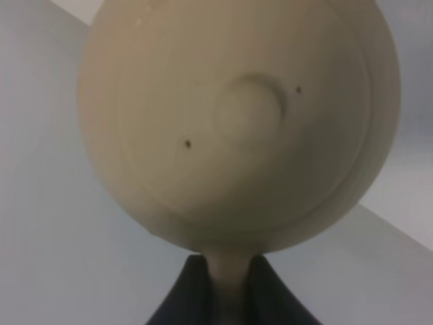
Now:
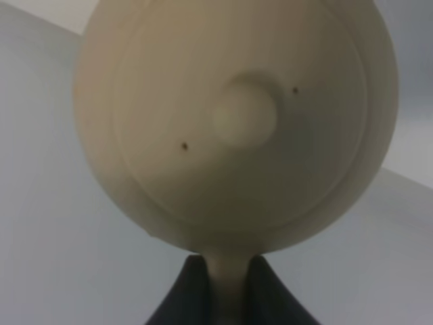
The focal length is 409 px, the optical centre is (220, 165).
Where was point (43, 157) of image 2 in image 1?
[4, 124]
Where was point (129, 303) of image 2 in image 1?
[65, 290]
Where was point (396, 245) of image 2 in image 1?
[340, 269]
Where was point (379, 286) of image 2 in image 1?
[318, 307]
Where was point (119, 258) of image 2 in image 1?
[63, 242]
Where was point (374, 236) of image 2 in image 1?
[321, 257]
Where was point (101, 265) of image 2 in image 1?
[43, 247]
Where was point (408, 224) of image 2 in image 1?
[355, 250]
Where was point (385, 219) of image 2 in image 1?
[334, 242]
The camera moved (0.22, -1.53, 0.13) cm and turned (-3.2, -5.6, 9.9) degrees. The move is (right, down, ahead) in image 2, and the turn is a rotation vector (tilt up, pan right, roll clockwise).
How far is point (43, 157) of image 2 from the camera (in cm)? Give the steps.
Same point in image 1: (4, 124)
Lens distortion: small
Without the rotation = (4, 124) rotated by (3.2, 5.6, -9.9) degrees = (46, 136)
Disparity in y = 136 − 157 = -21 px
Pixels from centre = 136 − 165 = -29 px
Depth = (focal length × move down − pixels from centre × move ahead) ÷ disparity = (409 × (-1.53) − (-29) × 0.13) ÷ (-21) = (-625.77 − (-3.77)) ÷ (-21) = -622 ÷ (-21) = 29.6 cm
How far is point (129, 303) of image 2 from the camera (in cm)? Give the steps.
Same point in image 1: (65, 290)
Lens distortion: small
Without the rotation = (65, 290) rotated by (3.2, 5.6, -9.9) degrees = (132, 283)
Disparity in y = 283 − 303 = -20 px
Pixels from centre = 283 − 165 = 118 px
Depth = (focal length × move down − pixels from centre × move ahead) ÷ disparity = (409 × (-1.53) − 118 × 0.13) ÷ (-20) = (-625.77 − 15.34) ÷ (-20) = -641.11 ÷ (-20) = 32.1 cm
